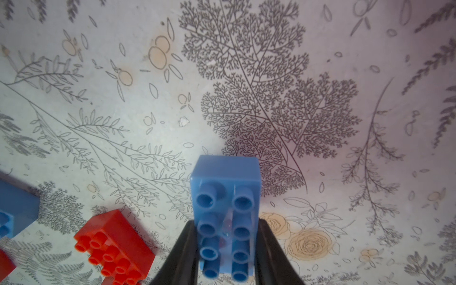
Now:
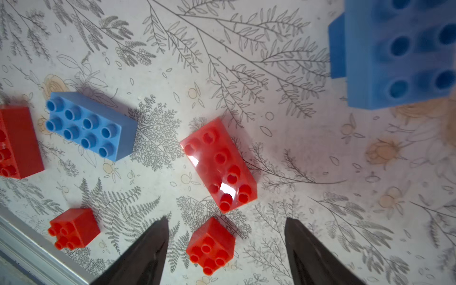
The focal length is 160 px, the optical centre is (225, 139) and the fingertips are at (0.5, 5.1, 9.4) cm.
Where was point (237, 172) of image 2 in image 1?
[124, 265]
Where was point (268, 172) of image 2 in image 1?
[164, 250]
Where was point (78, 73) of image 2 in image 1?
out of view
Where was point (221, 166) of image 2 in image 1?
[110, 261]
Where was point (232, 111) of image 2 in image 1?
[130, 207]
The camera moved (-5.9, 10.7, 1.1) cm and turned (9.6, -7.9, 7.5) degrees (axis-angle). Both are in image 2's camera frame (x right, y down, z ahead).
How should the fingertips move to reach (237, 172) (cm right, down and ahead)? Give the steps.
Same point in image 1: (124, 265)
Lens distortion: small
With the camera's turn undone = (124, 265) rotated by (-9.6, 7.9, -7.5) degrees = (159, 316)
Shift in y = 316 − 172 = 144 px
Pixels from centre = 316 − 139 = 177 px
Depth = (focal length × move down − pixels from centre × move ahead) / shift = (160 × 10.7 − 177 × 1.1) / 144 = (1712 − 194.7) / 144 = 1517.3 / 144 = 10.5 cm
Right of the camera ≈ 0.8 cm
Down from the camera ≈ 2.0 cm
From the fingertips = (right, down, depth) − fingertips = (0.8, 2.0, 10.5) − (0.5, 5.1, 9.4) = (0.3, -3.1, 1.1) cm
Between the fingers? no
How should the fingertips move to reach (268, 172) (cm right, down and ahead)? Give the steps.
Same point in image 1: (164, 250)
Lens distortion: small
With the camera's turn undone = (164, 250) rotated by (-9.6, 7.9, -7.5) degrees = (199, 296)
Shift in y = 296 − 172 = 124 px
Pixels from centre = 296 − 139 = 157 px
Depth = (focal length × move down − pixels from centre × move ahead) / shift = (160 × 10.7 − 157 × 1.1) / 124 = (1712 − 172.7) / 124 = 1539.3 / 124 = 12.4 cm
Right of the camera ≈ 3.4 cm
Down from the camera ≈ 2.4 cm
From the fingertips = (right, down, depth) − fingertips = (3.4, 2.4, 12.4) − (0.5, 5.1, 9.4) = (2.9, -2.7, 3.0) cm
Between the fingers? no
